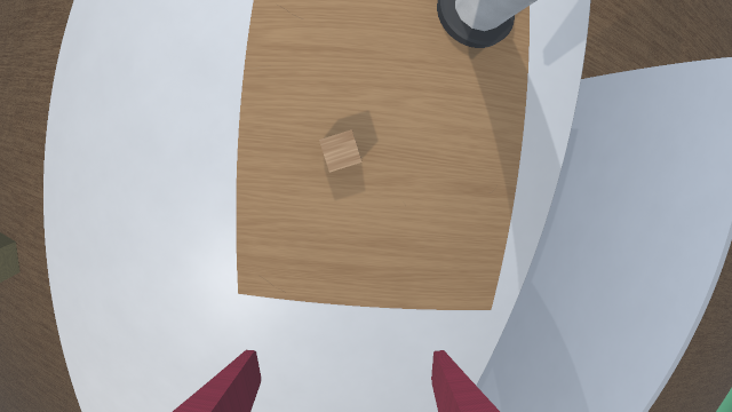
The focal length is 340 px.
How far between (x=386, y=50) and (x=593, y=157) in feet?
1.78

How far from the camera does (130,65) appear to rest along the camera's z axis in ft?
1.09

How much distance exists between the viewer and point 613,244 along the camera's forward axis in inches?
19.85

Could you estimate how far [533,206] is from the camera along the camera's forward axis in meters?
0.39

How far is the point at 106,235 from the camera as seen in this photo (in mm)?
377

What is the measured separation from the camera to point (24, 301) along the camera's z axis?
1.21m

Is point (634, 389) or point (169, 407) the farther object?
point (169, 407)

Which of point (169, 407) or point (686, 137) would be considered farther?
point (169, 407)

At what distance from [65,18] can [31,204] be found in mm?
911

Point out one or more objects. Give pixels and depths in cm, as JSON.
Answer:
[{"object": "cube", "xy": [340, 150], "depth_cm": 33.1}]

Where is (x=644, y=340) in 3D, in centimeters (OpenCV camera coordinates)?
(43.5, 21.0, 37.1)

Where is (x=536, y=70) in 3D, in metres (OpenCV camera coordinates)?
(0.207, -0.164, 0.350)

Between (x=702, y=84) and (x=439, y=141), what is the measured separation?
0.47 m

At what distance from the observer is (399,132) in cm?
36.2

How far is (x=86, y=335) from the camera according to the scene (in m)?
0.41

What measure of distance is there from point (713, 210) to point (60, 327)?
107.9cm

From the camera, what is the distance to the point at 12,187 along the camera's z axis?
3.511ft

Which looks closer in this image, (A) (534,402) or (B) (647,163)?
(B) (647,163)
